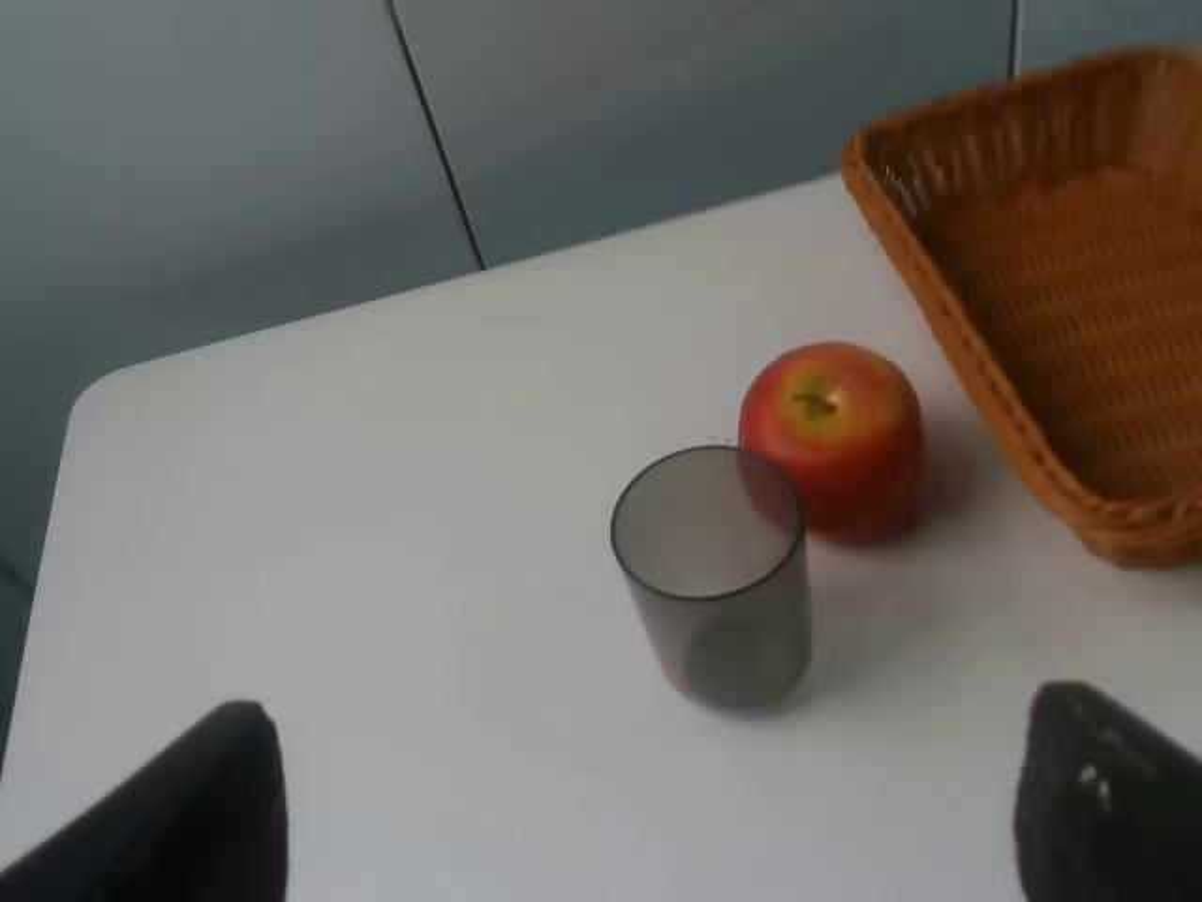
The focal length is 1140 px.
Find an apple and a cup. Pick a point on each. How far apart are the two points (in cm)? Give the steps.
Apple: pixel (832, 435), depth ~ 46.1 cm
Cup: pixel (714, 572), depth ~ 44.6 cm
Difference in the image plane ~ 7.3 cm
Depth difference = 46.1 - 44.6 = 1.5 cm
Straight-line distance = sqrt(difference in the image plane**2 + depth difference**2) = sqrt(7.3**2 + 1.5**2) = 7.5 cm
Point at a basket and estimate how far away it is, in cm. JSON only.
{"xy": [1054, 265], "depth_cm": 58.7}
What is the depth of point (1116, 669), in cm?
44.1
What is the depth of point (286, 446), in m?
0.619
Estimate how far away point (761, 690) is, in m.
0.444
